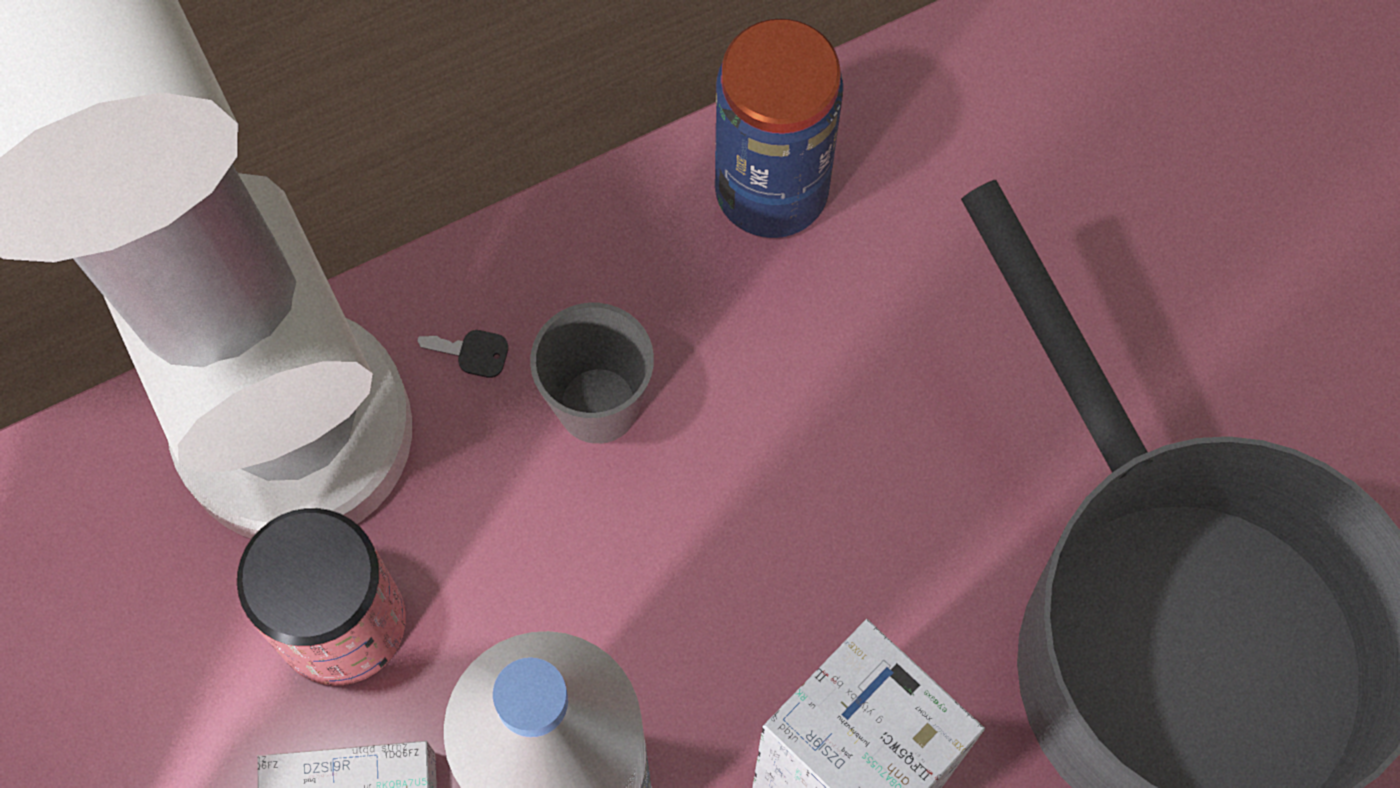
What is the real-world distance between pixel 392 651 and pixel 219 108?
1.545 feet

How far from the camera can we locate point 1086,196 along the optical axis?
125.3 centimetres

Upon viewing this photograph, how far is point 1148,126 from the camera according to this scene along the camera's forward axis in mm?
1268

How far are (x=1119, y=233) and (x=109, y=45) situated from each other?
27.54 inches

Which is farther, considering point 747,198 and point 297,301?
point 747,198

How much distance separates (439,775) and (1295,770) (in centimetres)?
47.3

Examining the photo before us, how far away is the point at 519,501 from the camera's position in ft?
3.896

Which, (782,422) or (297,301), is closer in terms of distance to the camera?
(297,301)

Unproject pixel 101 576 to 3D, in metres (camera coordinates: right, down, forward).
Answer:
(-0.342, 0.104, 1.173)

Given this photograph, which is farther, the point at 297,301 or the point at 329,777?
the point at 329,777

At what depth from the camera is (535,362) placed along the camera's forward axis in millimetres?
1134

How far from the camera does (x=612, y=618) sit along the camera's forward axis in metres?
1.165

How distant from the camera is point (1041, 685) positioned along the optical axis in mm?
1082

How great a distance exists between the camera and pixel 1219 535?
1177 millimetres

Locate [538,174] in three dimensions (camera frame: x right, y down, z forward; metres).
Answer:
(-0.155, -0.211, 1.971)

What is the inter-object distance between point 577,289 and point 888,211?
195 millimetres

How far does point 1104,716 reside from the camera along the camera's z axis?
114.2 cm

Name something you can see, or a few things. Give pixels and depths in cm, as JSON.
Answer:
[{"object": "can", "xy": [321, 596], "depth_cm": 105.6}, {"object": "jar", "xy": [776, 127], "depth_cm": 110.5}]
